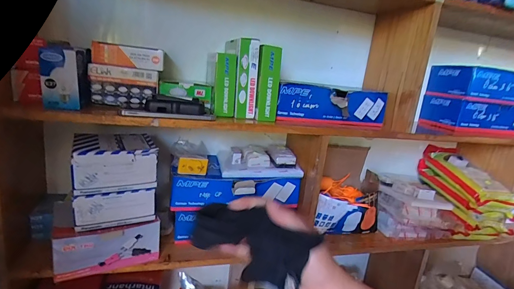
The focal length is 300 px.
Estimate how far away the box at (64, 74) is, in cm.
54.1
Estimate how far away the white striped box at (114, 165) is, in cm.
59.3
